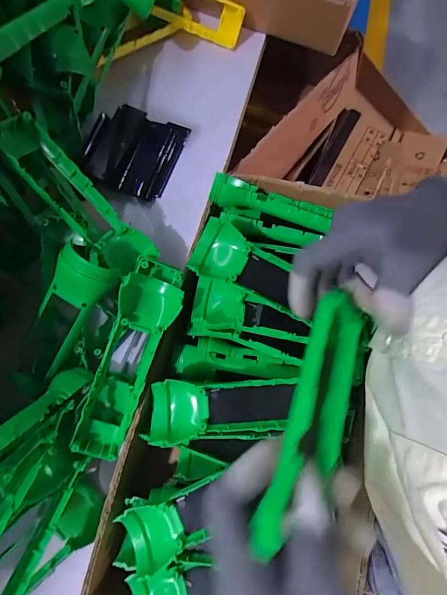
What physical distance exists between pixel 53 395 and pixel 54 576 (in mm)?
180

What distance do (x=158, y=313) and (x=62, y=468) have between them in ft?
0.513

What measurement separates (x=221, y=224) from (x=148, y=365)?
0.453 ft

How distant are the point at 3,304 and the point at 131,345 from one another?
0.443 ft

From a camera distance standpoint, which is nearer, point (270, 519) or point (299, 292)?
point (270, 519)

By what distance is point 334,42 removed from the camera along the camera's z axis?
1.320 feet

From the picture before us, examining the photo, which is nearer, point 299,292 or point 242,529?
point 242,529

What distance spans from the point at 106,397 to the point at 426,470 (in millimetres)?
260

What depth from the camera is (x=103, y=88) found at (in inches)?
15.44

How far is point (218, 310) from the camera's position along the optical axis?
0.319 meters

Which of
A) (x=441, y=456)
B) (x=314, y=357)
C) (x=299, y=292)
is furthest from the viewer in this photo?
(x=299, y=292)

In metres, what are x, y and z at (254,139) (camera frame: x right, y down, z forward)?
(0.051, -0.254, 0.563)

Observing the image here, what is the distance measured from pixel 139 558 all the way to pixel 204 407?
5.22 inches

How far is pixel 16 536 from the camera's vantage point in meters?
0.313

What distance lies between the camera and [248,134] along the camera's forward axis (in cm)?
56.4

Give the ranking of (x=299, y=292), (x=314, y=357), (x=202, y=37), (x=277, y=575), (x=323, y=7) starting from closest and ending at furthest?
(x=277, y=575)
(x=314, y=357)
(x=299, y=292)
(x=323, y=7)
(x=202, y=37)

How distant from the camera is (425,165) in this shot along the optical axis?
65.0 cm

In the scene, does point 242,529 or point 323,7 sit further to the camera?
point 323,7

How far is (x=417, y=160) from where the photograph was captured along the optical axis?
0.655m

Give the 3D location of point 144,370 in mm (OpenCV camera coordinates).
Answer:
(-69, 64, 306)

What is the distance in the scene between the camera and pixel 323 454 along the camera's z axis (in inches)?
8.66

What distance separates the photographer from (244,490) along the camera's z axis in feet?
0.628

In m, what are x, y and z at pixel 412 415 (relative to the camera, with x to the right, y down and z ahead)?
(0.115, 0.072, 0.212)
